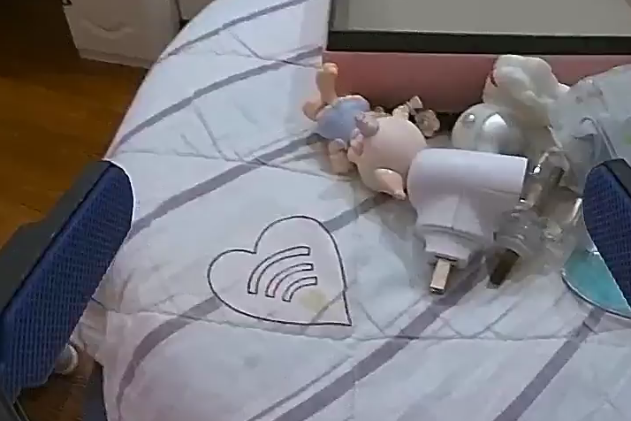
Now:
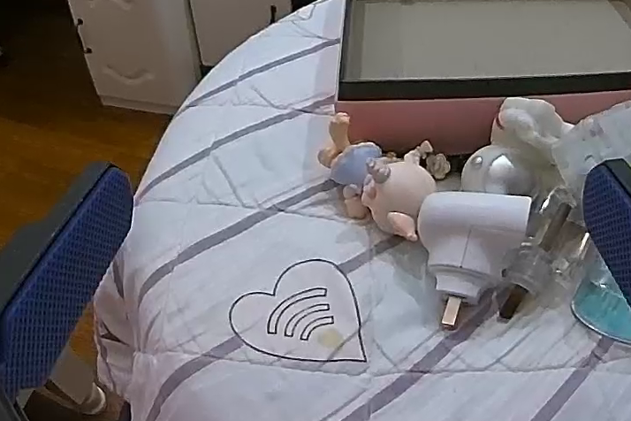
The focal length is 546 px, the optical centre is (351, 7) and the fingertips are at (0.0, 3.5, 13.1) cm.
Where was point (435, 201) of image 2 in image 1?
[425, 158]
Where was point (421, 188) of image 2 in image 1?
[411, 145]
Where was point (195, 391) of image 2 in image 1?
[171, 354]
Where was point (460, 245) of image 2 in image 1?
[451, 205]
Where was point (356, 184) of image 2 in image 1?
[343, 138]
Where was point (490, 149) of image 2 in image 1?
[482, 106]
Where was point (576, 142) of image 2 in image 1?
[572, 105]
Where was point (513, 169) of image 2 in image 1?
[506, 128]
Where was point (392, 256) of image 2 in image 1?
[378, 214]
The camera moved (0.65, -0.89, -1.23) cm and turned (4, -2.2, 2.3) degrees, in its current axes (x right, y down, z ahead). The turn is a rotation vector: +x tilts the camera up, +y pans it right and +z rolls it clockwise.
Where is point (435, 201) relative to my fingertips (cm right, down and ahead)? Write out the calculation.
Match in image 1: (425, 158)
Lens distortion: too large to triangulate
Estimated depth ≈ 25.4 cm
Right of the camera ≈ 4.1 cm
Down from the camera ≈ 9.5 cm
From the fingertips = (right, down, depth) - fingertips = (4.1, 9.5, 25.4) - (0.0, 3.5, 13.1) = (4.1, 6.0, 12.3) cm
Between the fingers? no
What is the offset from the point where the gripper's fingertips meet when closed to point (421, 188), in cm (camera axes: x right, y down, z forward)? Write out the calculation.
Match in image 1: (411, 145)
Lens distortion: too large to triangulate
Estimated depth ≈ 27.9 cm
Right of the camera ≈ 3.8 cm
Down from the camera ≈ 9.7 cm
From the fingertips = (right, down, depth) - fingertips = (3.8, 9.7, 27.9) - (0.0, 3.5, 13.1) = (3.8, 6.2, 14.8) cm
Between the fingers? no
